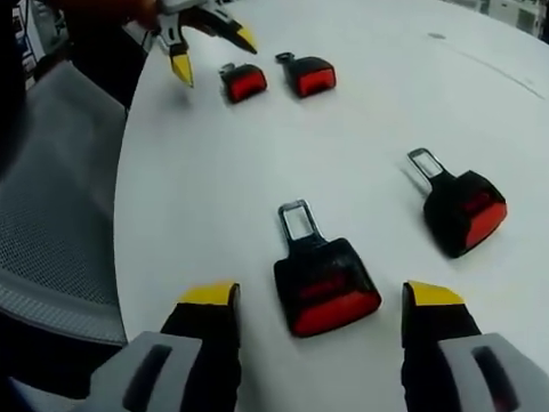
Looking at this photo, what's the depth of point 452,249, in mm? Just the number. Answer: 123
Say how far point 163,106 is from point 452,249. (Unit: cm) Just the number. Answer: 44.4
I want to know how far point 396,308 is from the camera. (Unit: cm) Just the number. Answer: 12.5
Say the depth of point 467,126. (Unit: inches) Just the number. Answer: 7.4
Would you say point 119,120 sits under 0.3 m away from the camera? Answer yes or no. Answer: No.
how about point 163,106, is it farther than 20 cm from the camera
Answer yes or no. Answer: Yes.
